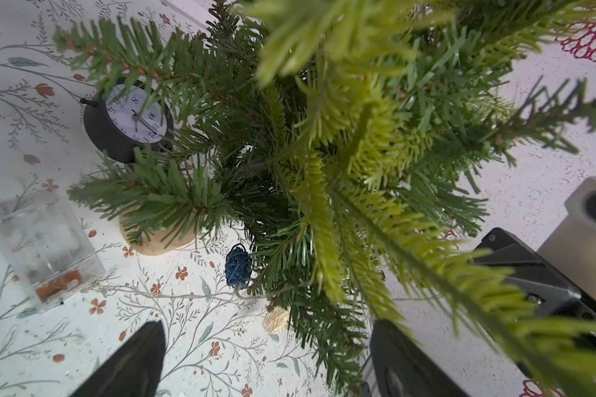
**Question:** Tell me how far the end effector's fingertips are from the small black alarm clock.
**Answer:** 26.4 centimeters.

